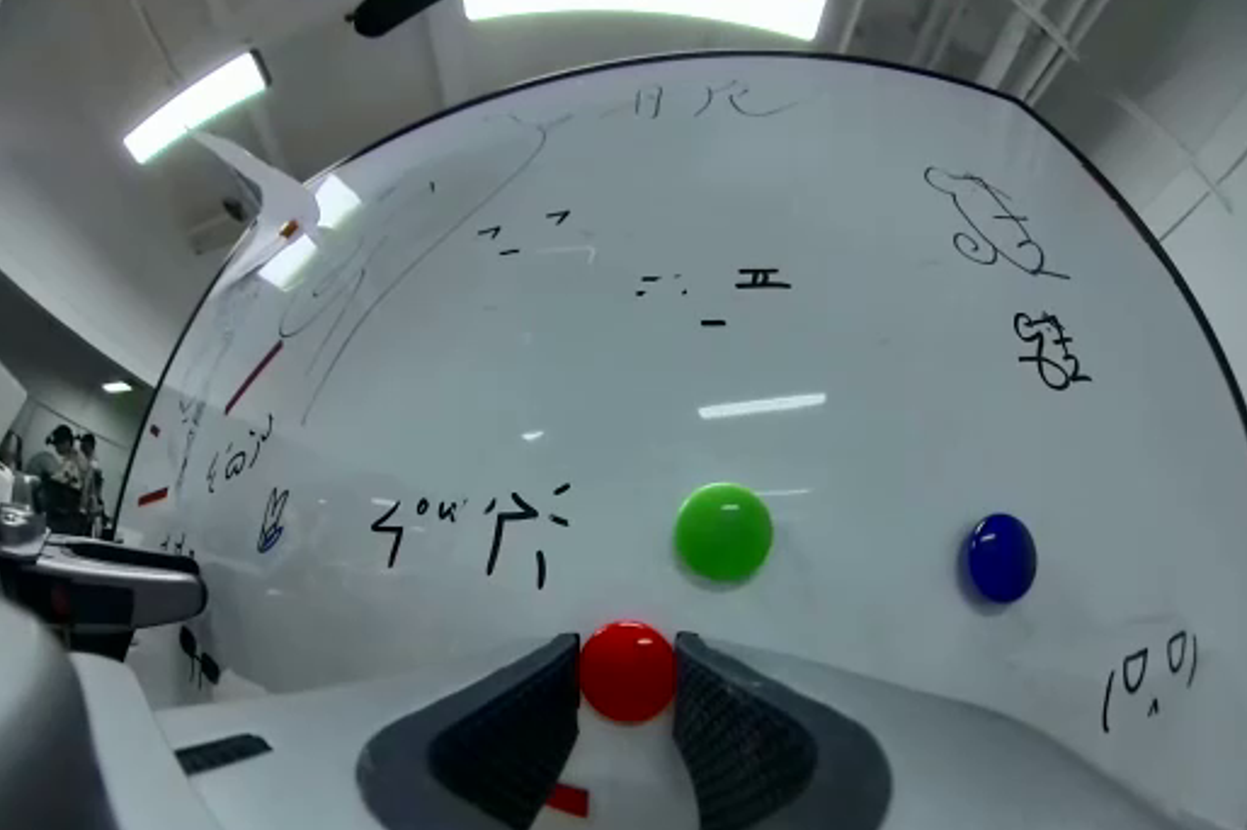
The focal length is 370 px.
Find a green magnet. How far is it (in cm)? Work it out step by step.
Position in the image: (724, 532)
Edges: (673, 533), (772, 533)
Apparent size = 772 - 673 = 99 px
Actual size ≈ 3.0 cm
Distance from the camera = focal length × actual size / apparent size = 370 × 3.0 / 99 = 11.2 cm
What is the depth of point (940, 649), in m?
0.086
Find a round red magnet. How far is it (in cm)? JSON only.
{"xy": [631, 671], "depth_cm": 10.4}
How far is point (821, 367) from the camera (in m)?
0.127
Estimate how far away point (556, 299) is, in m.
0.163
